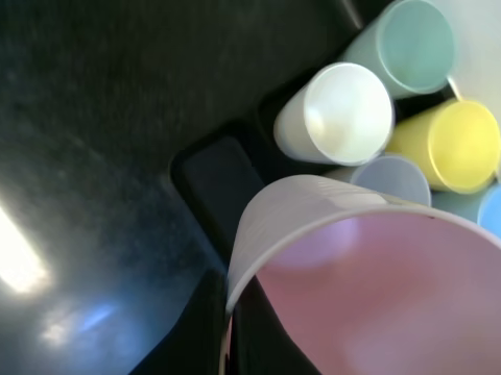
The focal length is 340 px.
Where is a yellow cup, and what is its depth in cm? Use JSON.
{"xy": [449, 139], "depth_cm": 28.3}
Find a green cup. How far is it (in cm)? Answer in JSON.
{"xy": [402, 48], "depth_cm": 29.0}
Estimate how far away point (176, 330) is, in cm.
7.1
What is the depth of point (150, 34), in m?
0.311
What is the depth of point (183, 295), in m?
0.306
